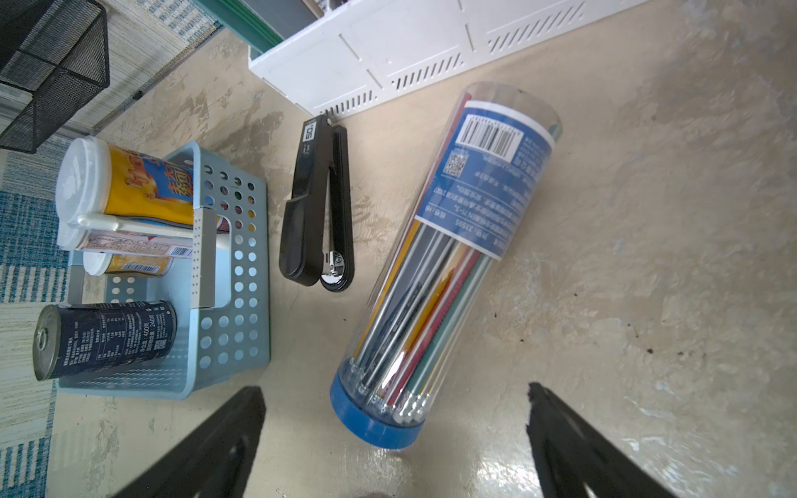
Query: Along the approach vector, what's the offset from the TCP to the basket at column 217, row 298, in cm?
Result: 14.2 centimetres from the fingertips.
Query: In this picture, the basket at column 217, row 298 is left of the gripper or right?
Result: Left, no doubt.
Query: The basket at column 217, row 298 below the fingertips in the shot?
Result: No.
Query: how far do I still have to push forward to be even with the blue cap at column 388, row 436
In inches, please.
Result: About 1.5 inches.
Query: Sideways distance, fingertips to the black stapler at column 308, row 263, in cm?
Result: 6.8 centimetres to the left or so.
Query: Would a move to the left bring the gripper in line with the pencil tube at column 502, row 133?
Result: no
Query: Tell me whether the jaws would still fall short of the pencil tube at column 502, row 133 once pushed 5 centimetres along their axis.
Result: yes
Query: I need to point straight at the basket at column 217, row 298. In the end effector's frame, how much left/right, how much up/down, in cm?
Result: It's 16.1 centimetres to the left and 6.3 centimetres down in the gripper's frame.
